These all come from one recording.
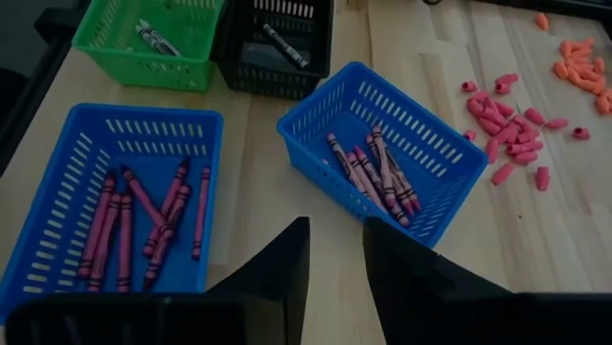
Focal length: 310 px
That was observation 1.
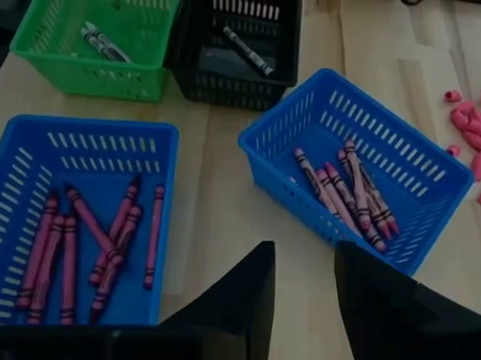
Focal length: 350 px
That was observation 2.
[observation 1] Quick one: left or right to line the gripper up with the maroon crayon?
left
